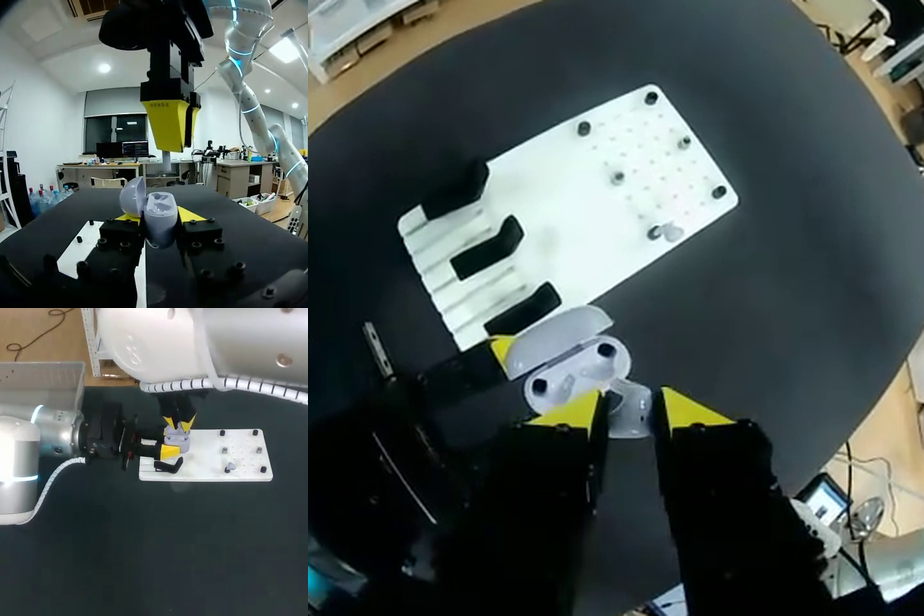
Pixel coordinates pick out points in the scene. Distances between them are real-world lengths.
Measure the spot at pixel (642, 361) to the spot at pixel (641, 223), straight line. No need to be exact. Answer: 12 centimeters
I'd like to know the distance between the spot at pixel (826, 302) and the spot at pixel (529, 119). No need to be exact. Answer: 37 centimeters
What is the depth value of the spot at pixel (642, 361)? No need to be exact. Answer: 31 centimeters
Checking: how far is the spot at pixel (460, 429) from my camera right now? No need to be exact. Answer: 28 centimeters
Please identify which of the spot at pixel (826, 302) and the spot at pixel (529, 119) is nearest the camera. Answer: the spot at pixel (529, 119)
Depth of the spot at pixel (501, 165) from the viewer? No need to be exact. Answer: 29 centimeters
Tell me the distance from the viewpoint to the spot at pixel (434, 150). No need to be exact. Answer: 28 centimeters
